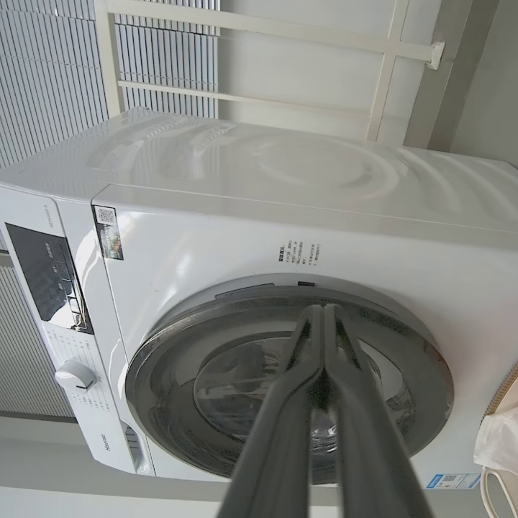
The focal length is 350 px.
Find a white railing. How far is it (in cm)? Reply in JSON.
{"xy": [388, 45], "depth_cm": 110.5}
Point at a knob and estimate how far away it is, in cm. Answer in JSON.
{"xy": [74, 376], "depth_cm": 53.7}
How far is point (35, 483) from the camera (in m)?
1.858
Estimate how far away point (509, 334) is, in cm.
50.6
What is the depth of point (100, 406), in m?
0.607
